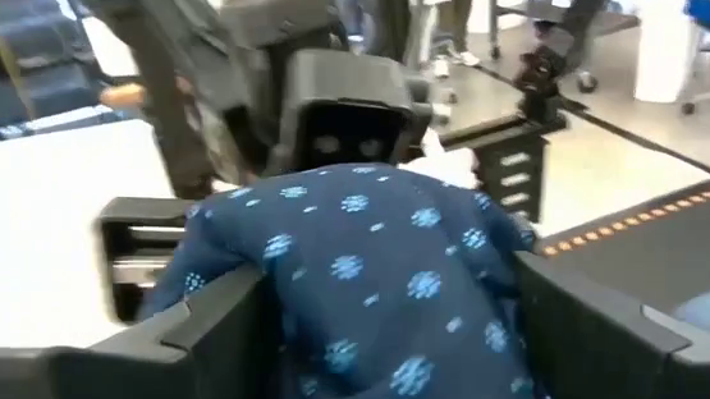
the surface at (699, 69) or the surface at (617, 367) nearer camera: the surface at (617, 367)
the surface at (1, 99) or the surface at (349, 368) nearer camera: the surface at (349, 368)
the surface at (172, 0) or the surface at (692, 142) nearer camera: the surface at (172, 0)
the surface at (349, 368) / the surface at (617, 367) distance: 45 mm
range to the surface at (127, 146): 504 mm
